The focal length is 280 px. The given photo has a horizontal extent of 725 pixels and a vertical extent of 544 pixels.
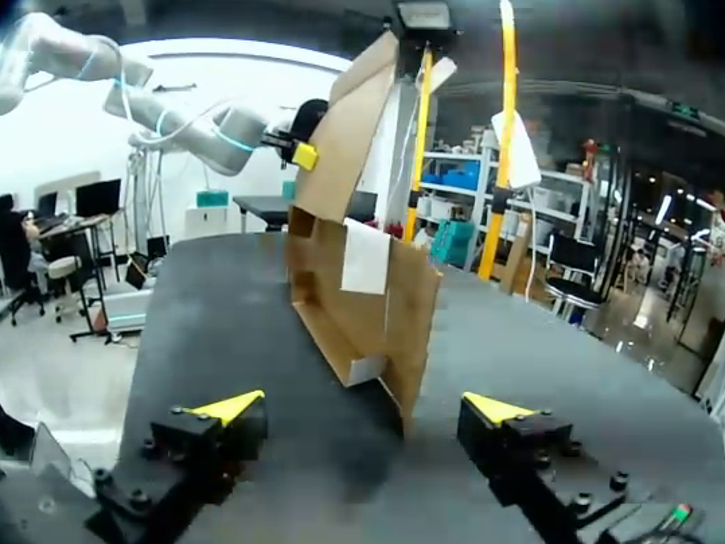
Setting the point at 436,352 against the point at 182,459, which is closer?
the point at 182,459

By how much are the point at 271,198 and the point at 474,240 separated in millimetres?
2117

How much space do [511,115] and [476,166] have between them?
2.383 m

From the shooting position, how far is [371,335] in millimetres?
272

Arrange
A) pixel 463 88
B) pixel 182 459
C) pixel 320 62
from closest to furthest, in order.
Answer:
pixel 182 459, pixel 320 62, pixel 463 88

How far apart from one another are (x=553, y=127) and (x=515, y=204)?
1005mm

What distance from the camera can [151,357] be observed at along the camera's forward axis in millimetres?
230

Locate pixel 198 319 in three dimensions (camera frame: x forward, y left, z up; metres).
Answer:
(0.322, 0.216, -0.060)

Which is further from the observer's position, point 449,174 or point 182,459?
point 449,174

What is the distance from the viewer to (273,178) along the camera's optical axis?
298.9 cm

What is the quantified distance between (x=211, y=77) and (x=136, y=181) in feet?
6.436

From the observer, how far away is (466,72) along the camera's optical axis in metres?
2.780

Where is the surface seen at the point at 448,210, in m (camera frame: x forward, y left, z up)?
(3.050, -0.974, 0.701)

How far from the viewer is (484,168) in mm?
2633

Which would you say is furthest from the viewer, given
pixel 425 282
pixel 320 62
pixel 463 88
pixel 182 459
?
pixel 463 88

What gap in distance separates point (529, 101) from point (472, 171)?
3.762 feet

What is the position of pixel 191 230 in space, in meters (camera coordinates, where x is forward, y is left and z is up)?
(2.491, 1.743, 0.445)

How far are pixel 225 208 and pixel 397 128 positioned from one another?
7.856 feet

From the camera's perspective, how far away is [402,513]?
130 millimetres

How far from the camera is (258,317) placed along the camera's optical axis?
0.354 metres

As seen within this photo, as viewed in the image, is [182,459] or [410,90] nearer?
[182,459]

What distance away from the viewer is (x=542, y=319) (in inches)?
18.57

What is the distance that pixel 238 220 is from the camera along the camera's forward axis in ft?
9.154
